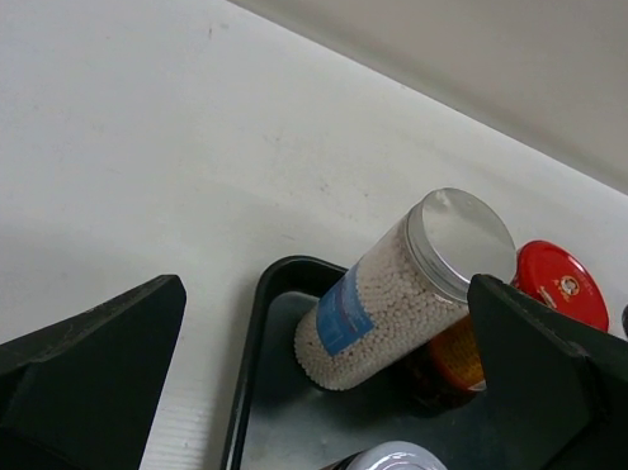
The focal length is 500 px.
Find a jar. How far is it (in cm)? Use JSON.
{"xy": [404, 293], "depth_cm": 24.0}
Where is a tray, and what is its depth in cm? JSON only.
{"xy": [293, 427], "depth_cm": 29.8}
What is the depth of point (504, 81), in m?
0.61
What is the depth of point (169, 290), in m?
0.14
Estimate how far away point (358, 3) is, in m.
0.54
